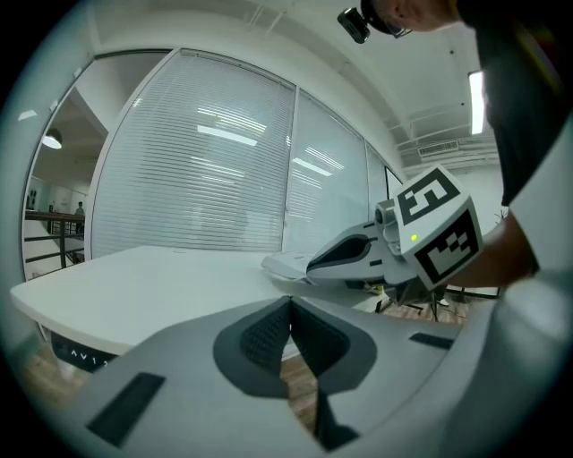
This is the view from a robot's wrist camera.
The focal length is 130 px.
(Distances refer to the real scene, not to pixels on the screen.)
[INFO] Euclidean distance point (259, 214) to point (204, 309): 641 millimeters
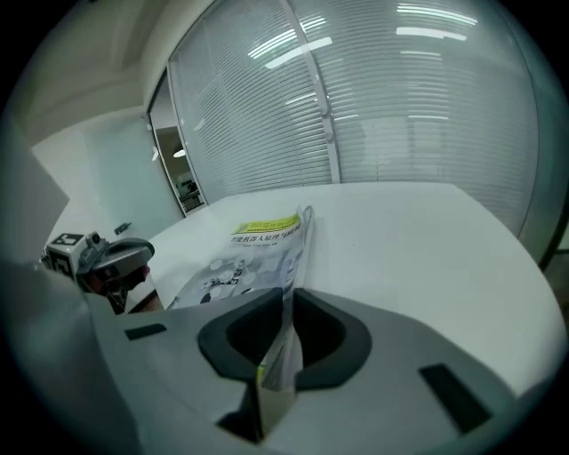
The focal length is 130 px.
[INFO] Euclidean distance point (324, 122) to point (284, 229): 459 millimeters
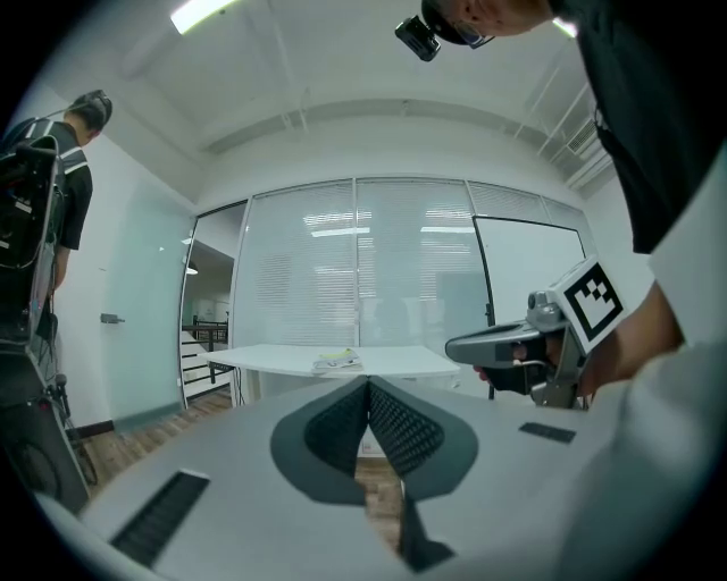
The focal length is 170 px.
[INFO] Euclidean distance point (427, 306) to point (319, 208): 1216 millimeters
